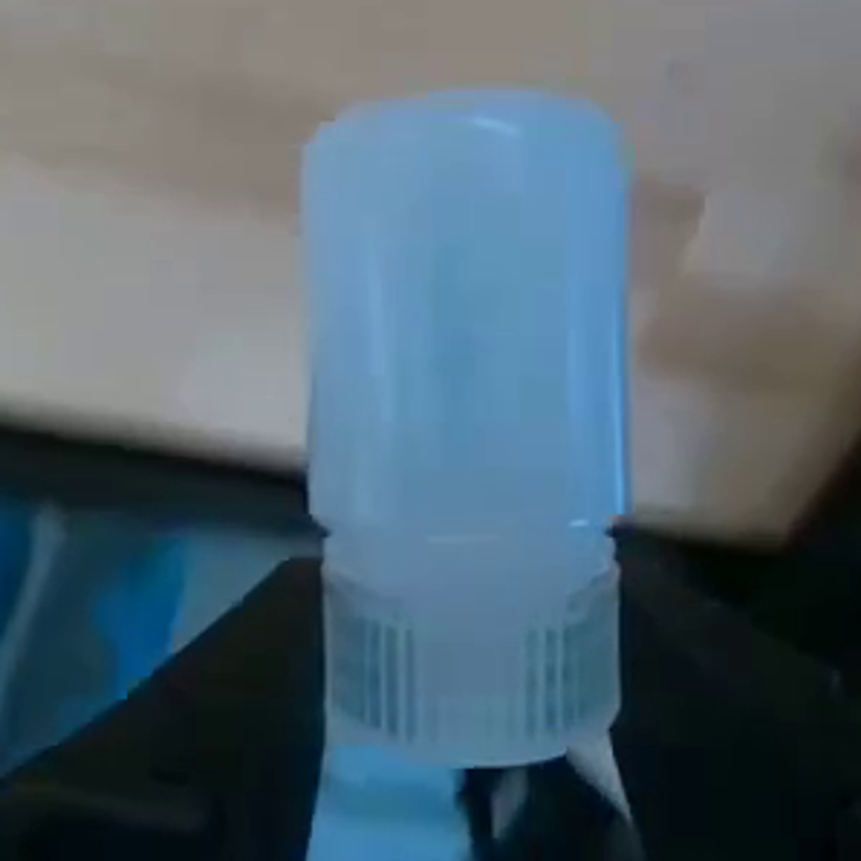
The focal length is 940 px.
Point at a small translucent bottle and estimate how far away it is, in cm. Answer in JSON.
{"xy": [463, 319], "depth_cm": 8.8}
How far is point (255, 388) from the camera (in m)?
0.229
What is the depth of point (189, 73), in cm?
17.8
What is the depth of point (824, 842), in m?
0.061
